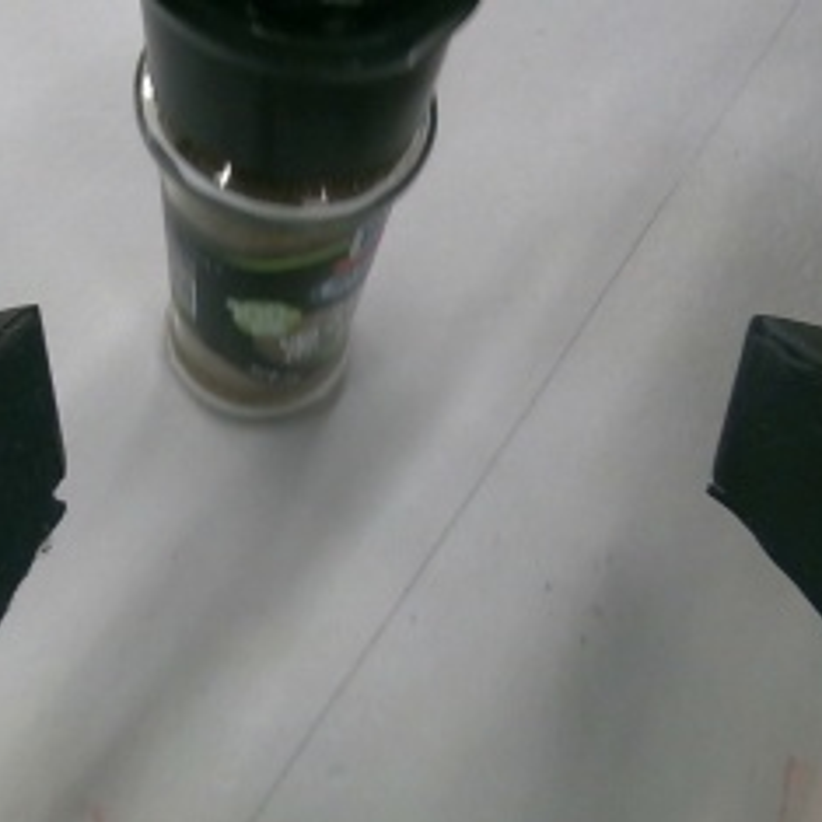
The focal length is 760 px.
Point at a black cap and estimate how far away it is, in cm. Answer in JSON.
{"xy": [295, 78], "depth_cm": 8.3}
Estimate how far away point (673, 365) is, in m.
0.19
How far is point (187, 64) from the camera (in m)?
0.09
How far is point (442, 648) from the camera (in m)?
0.16
